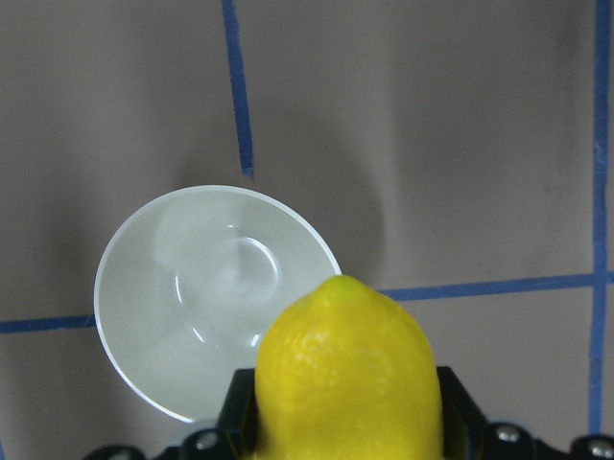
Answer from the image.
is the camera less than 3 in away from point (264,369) No.
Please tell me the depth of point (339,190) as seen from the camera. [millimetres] 316 mm.
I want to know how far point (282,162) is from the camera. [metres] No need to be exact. 0.31 m.
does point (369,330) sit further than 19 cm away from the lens No.
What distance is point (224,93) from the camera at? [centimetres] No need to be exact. 31 cm.
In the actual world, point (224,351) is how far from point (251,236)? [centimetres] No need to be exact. 9 cm.
